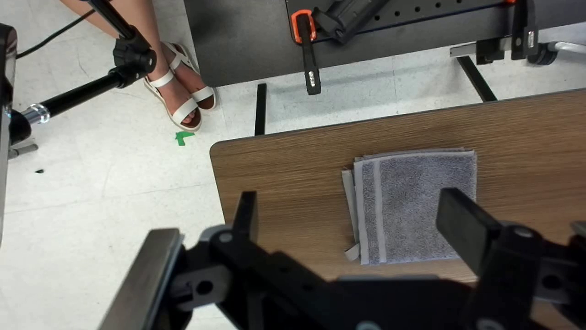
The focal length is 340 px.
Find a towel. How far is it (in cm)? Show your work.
Location: (408, 206)
Edges: (413, 151), (421, 261)
Apparent span = √((421 − 413)² + (261 − 151)²) = 110 px
Actual span ≈ 17.7 cm
Distance = focal length × actual span / apparent span = 340 × 17.7 / 110 = 54.7 cm
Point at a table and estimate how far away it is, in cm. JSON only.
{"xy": [288, 178], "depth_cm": 54.1}
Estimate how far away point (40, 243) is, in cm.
150.6
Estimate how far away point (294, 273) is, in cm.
8.8
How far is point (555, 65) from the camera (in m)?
1.105
